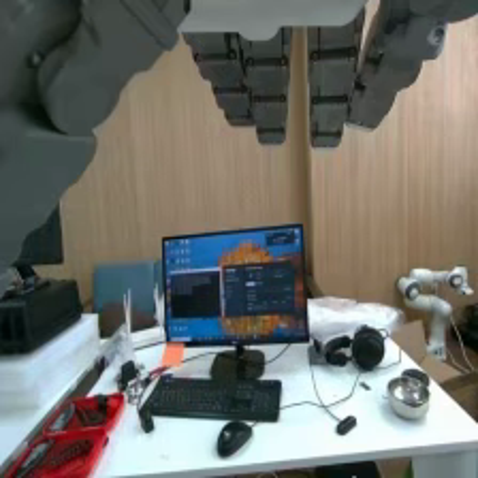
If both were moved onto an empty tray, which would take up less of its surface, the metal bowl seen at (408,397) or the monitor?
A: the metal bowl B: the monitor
A
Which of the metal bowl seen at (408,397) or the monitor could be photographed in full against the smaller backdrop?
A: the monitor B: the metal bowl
B
